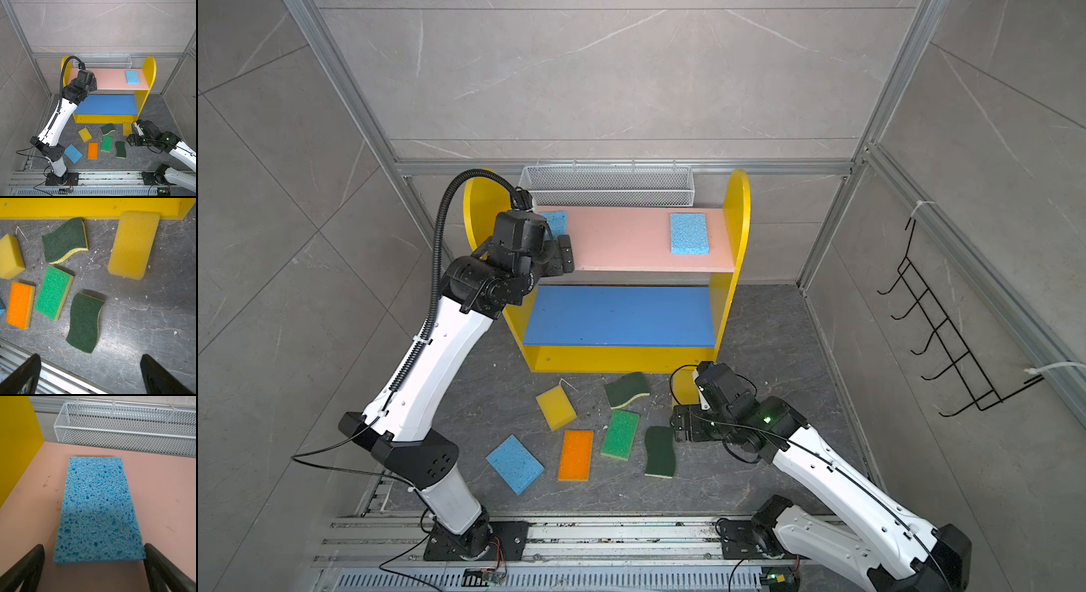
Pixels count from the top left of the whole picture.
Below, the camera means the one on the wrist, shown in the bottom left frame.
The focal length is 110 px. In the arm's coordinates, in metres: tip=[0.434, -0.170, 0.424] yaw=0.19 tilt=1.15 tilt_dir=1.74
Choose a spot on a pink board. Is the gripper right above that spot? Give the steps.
Pink board: at (183, 497)
Where the gripper would land: (93, 552)
Error right in the image: about 0.116 m
Error up in the image: about 0.060 m
Image right, in the arm's axes = (cos(yaw), sin(yaw)) = (cos(0.19), sin(0.19)) = (0.982, 0.189)
Image up, in the arm's axes = (-sin(yaw), cos(yaw)) = (-0.189, 0.982)
Move = error right * image right + error up * image up = 0.116 * (0.982, 0.189) + 0.060 * (-0.189, 0.982) = (0.103, 0.081) m
New position = tip + move = (0.434, -0.170) + (0.103, 0.081) = (0.537, -0.089) m
Distance to move = sqrt(0.103^2 + 0.081^2) = 0.131 m
Lined up (within 0.02 m)? 0.131 >= 0.02, so no
